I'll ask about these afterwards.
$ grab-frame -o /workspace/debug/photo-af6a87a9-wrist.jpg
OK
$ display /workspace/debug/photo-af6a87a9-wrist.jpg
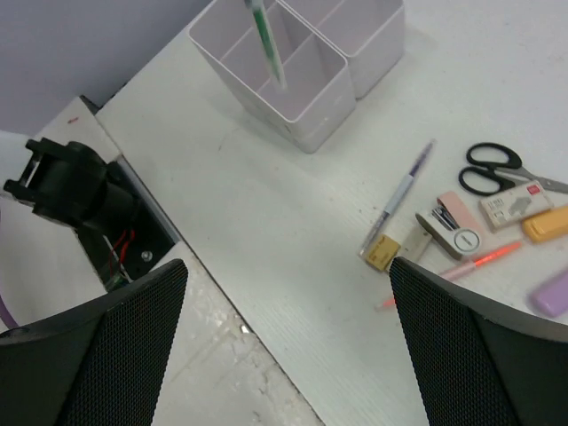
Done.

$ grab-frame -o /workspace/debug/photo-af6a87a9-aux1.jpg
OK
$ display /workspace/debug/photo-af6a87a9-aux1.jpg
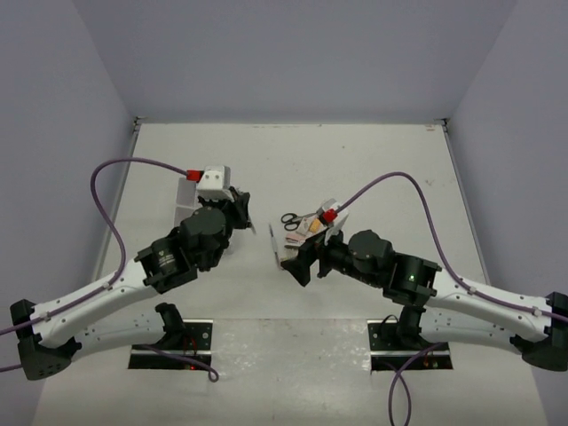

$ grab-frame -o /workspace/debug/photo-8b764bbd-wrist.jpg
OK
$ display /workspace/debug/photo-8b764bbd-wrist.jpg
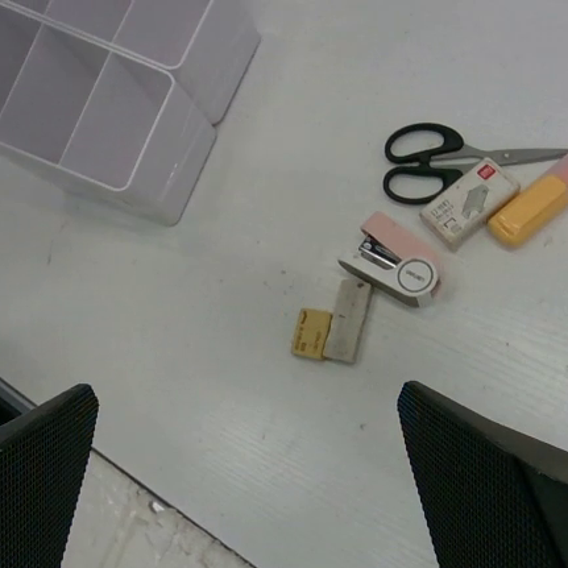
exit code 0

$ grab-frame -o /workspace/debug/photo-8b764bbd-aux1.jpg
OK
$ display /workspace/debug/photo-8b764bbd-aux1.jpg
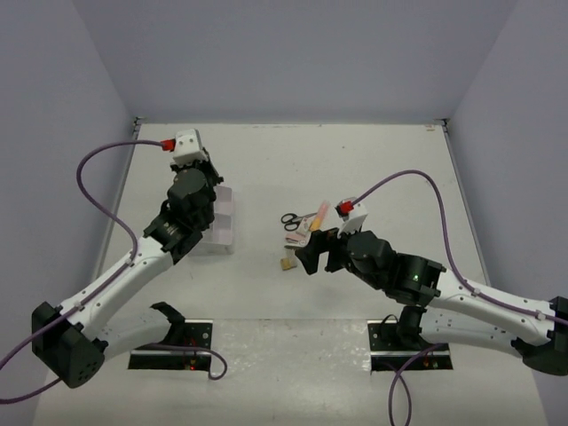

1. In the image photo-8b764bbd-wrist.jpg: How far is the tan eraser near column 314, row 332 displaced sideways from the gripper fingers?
right by 4.3 cm
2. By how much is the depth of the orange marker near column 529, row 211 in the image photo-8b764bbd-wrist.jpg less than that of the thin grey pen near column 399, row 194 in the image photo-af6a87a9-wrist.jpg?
6.5 cm
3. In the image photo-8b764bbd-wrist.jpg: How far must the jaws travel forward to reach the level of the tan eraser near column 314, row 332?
13.5 cm
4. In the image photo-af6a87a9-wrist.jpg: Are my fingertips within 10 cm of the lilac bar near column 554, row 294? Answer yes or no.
no
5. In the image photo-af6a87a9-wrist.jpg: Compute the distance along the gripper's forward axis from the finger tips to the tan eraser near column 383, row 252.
11.5 cm
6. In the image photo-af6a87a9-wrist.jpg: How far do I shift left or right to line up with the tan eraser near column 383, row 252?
right by 9.4 cm
